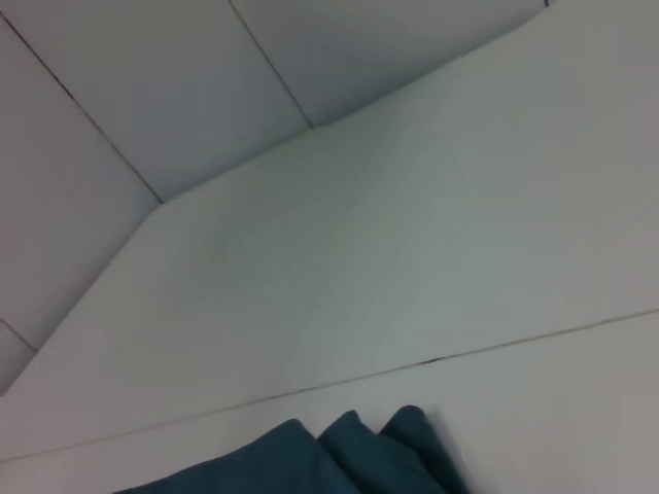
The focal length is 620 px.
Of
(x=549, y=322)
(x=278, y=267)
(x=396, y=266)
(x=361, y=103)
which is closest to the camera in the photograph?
(x=549, y=322)

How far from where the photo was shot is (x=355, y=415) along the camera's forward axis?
1.387 ft

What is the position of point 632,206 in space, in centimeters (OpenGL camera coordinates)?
(20.4, 3.0, -43.3)

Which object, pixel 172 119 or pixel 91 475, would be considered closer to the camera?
pixel 91 475

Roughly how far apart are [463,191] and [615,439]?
1.031ft

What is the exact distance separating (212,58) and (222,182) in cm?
21.2

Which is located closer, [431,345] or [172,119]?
[431,345]

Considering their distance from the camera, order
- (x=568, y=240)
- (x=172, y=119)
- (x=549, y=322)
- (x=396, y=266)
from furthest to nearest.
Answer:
(x=172, y=119) → (x=396, y=266) → (x=568, y=240) → (x=549, y=322)

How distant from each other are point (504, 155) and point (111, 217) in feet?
2.669

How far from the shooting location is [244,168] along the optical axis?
1.098 meters

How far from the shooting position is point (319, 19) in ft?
3.006

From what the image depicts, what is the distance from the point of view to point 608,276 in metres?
0.394

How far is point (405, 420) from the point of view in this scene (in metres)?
0.391

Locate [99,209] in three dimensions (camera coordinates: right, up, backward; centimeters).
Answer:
(-43.1, 7.4, -115.0)

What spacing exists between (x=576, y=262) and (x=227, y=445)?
28.9 centimetres

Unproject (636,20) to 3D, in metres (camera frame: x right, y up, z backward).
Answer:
(0.314, 0.240, -0.656)

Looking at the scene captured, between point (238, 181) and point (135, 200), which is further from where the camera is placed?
point (135, 200)

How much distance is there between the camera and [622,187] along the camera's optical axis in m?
0.454

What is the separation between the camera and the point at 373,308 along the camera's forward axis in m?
0.515

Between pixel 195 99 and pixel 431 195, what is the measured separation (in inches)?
23.96

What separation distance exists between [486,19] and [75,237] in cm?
75.9

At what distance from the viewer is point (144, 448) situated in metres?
0.550

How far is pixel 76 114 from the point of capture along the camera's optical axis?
116.2cm
